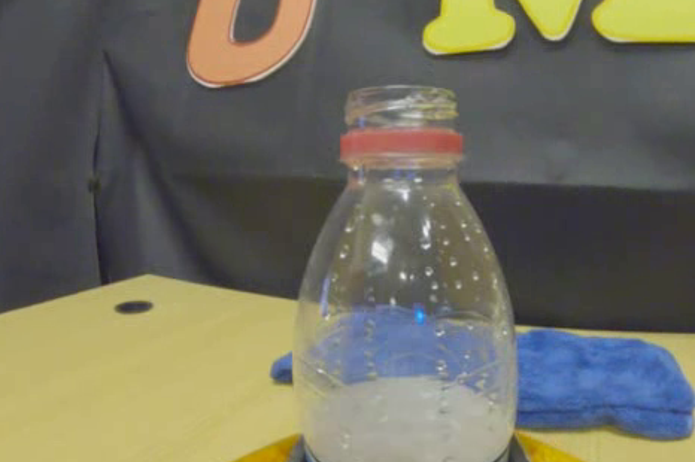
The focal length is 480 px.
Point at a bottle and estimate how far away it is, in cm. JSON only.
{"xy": [401, 325], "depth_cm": 10.0}
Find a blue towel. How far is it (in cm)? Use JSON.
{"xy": [594, 380], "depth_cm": 35.7}
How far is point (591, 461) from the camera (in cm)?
27.5
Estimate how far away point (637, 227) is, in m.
0.47
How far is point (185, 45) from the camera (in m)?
0.79
